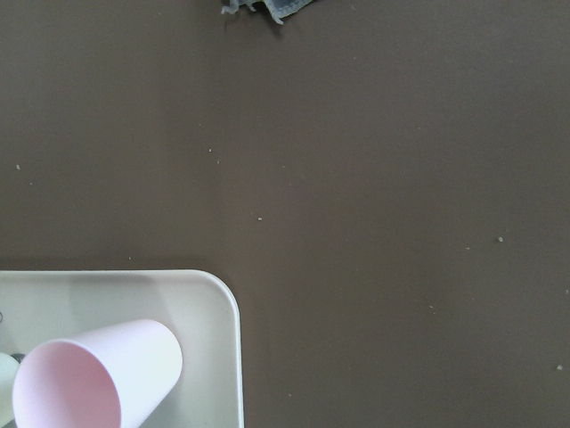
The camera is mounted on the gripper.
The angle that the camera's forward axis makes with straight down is 15 degrees.
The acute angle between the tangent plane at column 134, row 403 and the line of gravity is 8 degrees.
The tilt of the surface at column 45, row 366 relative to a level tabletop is 46 degrees.
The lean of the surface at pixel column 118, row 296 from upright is 89 degrees.
